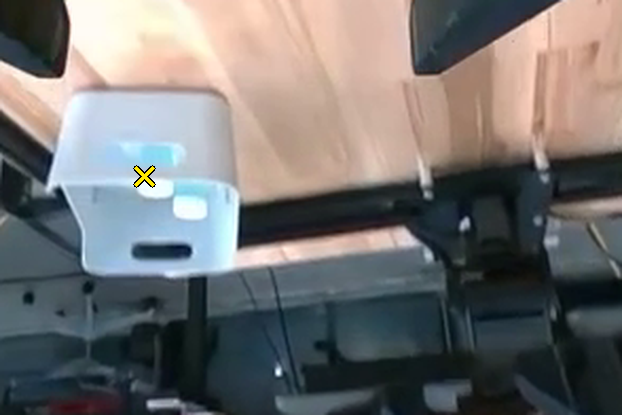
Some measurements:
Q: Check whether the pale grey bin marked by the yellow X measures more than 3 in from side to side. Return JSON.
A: {"answer": true}
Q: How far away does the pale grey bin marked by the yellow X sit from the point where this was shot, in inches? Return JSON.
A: {"answer_in": 18.9}
